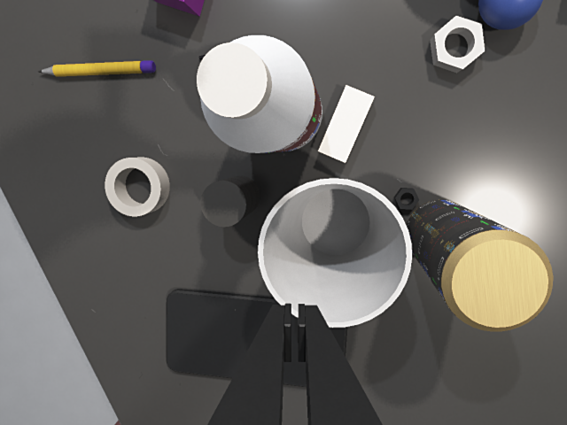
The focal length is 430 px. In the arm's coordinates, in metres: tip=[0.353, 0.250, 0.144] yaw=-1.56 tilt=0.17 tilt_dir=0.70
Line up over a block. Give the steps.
Block: at (345, 123)
Where the gripper would land: (321, 220)
Gap right in the image ≈ 0.018 m
Gap up in the image ≈ 0.077 m
Image right, in the arm's axes = (cos(yaw), sin(yaw)) = (cos(-1.56), sin(-1.56)) = (0.011, -1.000)
Image up, in the arm's axes = (-sin(yaw), cos(yaw)) = (1.000, 0.011)
Move = gap right × image right + gap up × image up = 0.018 × (0.011, -1.000) + 0.077 × (1.000, 0.011) = (0.077, -0.017) m
Target = tip + move = (0.353, 0.250) + (0.077, -0.017) = (0.430, 0.233) m
Length of the move = √(0.077² + (-0.017)²) = 0.079 m
Lined up before the move (within 0.02 m)? 0.079 ≥ 0.02, so no
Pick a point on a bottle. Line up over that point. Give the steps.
Bottle: at (248, 90)
Where the gripper would land: (321, 220)
Gap right in the image ≈ -0.024 m
Gap up in the image ≈ 0.082 m
Image right, in the arm's axes = (cos(yaw), sin(yaw)) = (cos(-1.56), sin(-1.56)) = (0.011, -1.000)
Image up, in the arm's axes = (-sin(yaw), cos(yaw)) = (1.000, 0.011)
Move = gap right × image right + gap up × image up = -0.024 × (0.011, -1.000) + 0.082 × (1.000, 0.011) = (0.082, 0.025) m
Target = tip + move = (0.353, 0.250) + (0.082, 0.025) = (0.435, 0.275) m
Length of the move = √(0.082² + 0.025²) = 0.086 m
Lined up before the move (within 0.02 m)? 0.086 ≥ 0.02, so no
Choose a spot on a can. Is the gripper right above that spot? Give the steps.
Can: at (480, 266)
Where the gripper would land: (321, 220)
Gap right in the image ≈ 0.084 m
Gap up in the image ≈ 0.001 m
Image right, in the arm's axes = (cos(yaw), sin(yaw)) = (cos(-1.56), sin(-1.56)) = (0.011, -1.000)
Image up, in the arm's axes = (-sin(yaw), cos(yaw)) = (1.000, 0.011)
Move = gap right × image right + gap up × image up = 0.084 × (0.011, -1.000) + 0.001 × (1.000, 0.011) = (0.002, -0.084) m
Target = tip + move = (0.353, 0.250) + (0.002, -0.084) = (0.355, 0.166) m
Length of the move = √(0.002² + (-0.084)²) = 0.084 m
Lined up (within 0.02 m)? 0.084 ≥ 0.02, so no
